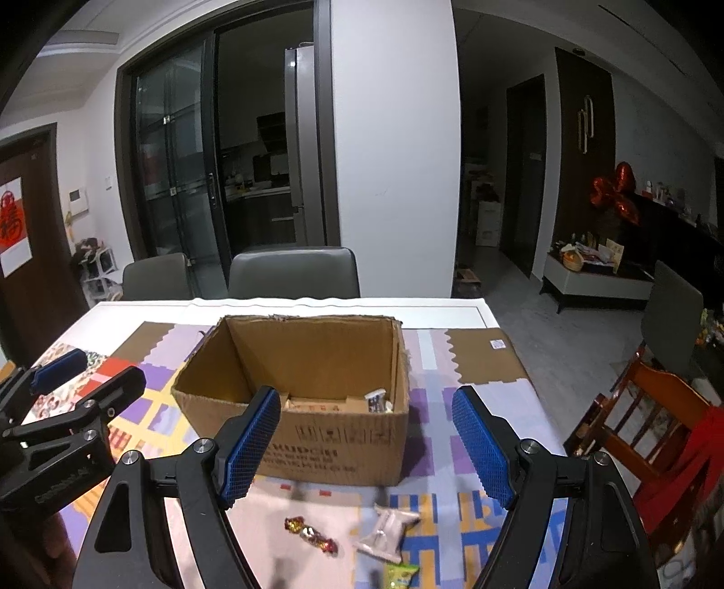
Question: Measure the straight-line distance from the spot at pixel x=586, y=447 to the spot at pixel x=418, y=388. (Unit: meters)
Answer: Approx. 0.325 m.

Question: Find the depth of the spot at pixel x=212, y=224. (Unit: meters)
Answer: Approx. 1.470 m.

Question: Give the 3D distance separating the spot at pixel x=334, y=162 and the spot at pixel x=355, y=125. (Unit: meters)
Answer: Approx. 0.214 m.

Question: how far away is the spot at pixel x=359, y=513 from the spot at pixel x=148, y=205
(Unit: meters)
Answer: Approx. 2.146 m.

